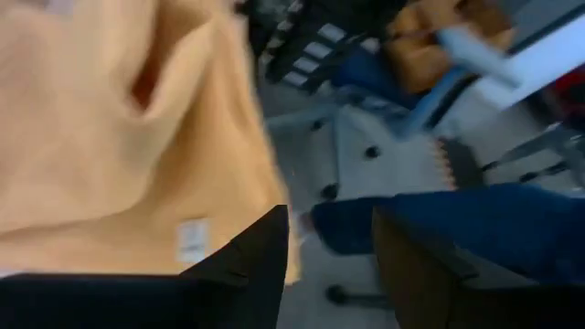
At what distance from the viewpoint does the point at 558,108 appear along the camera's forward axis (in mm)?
2880

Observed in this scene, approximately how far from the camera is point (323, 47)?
1.893ft

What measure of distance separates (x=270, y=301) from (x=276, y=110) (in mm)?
1227

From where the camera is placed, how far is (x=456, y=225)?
60.2 centimetres

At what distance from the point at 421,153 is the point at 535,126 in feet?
6.807

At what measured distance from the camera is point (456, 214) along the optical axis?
61.3cm

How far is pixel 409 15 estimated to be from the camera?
90.6 cm

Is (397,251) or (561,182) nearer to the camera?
(397,251)

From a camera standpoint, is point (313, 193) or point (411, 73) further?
point (313, 193)

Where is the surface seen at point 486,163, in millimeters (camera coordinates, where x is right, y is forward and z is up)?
(1387, 2124, 37)

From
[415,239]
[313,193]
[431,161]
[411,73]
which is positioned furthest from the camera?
[431,161]

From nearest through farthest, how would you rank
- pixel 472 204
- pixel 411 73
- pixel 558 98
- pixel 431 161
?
1. pixel 472 204
2. pixel 411 73
3. pixel 431 161
4. pixel 558 98

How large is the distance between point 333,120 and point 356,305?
2.704ft

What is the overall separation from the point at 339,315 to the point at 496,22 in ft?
3.492

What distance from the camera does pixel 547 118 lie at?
9.650 feet

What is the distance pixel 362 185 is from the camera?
1.419 meters

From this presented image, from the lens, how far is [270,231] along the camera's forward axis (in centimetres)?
8.1

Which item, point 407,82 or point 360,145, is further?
point 360,145

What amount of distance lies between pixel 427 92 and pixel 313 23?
0.535 m

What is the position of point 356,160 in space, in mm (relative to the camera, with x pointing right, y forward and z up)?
(303, 1474, 39)

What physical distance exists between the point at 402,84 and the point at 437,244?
0.945 m

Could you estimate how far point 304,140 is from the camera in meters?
1.384

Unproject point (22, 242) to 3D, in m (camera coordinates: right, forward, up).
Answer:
(-0.178, 0.192, -0.049)
